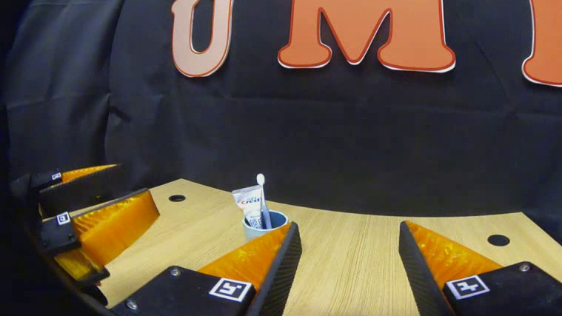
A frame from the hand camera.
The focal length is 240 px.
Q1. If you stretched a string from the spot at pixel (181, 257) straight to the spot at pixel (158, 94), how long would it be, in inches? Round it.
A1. 21

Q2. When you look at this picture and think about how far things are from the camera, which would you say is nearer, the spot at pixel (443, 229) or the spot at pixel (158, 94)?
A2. spot at pixel (443, 229)

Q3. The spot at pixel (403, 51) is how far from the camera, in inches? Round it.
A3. 13

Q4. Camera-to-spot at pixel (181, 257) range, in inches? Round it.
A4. 15

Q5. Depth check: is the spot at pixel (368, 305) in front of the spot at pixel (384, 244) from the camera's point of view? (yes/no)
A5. yes

